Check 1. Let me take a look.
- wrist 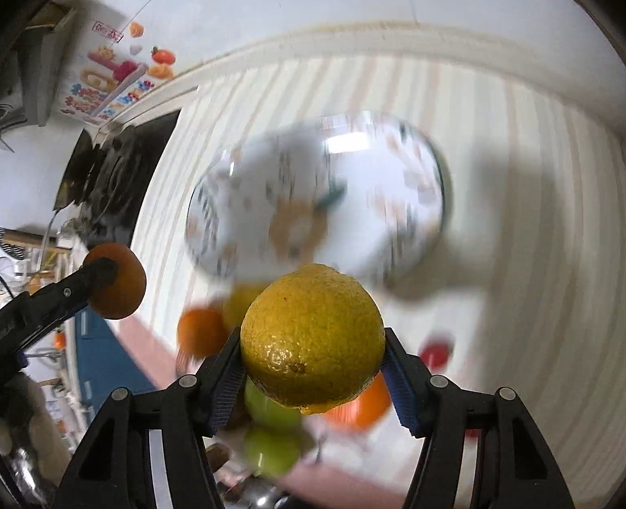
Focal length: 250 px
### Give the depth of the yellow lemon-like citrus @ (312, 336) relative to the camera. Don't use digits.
eight centimetres

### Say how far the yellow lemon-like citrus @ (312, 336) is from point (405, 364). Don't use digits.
four centimetres

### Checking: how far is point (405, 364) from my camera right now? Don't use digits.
eight centimetres

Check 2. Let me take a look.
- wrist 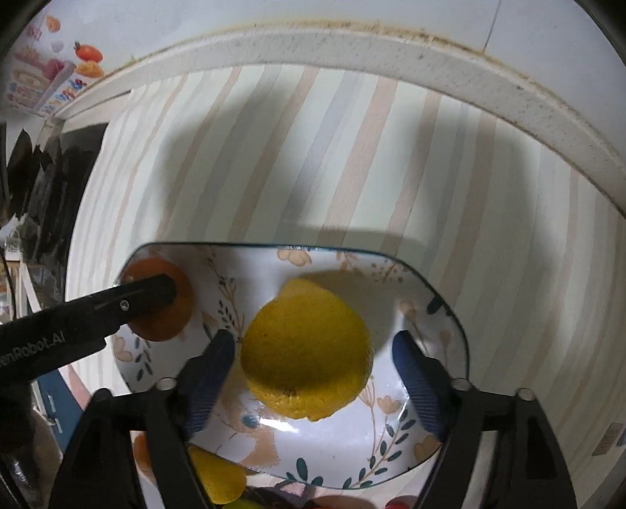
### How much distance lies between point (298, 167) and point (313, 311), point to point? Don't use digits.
eleven centimetres

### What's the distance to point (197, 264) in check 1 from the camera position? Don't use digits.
twenty-five centimetres

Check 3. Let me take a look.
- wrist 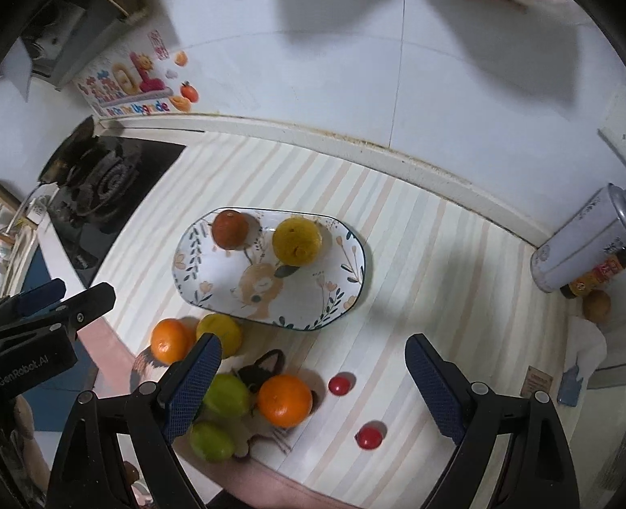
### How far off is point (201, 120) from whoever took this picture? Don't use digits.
forty-nine centimetres

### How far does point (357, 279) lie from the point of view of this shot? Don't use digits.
thirty-one centimetres

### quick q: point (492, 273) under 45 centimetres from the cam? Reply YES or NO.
YES

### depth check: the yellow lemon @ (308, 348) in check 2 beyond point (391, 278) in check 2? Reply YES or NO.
NO

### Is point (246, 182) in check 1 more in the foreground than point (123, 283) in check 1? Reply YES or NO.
NO

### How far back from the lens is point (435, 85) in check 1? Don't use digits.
twenty centimetres

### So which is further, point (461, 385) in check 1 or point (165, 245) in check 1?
point (165, 245) in check 1

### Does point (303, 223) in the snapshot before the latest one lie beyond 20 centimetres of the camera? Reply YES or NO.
NO

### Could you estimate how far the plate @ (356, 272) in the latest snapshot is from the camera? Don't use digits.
thirty-one centimetres

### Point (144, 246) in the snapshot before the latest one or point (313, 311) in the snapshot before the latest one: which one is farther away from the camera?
point (144, 246) in the snapshot before the latest one

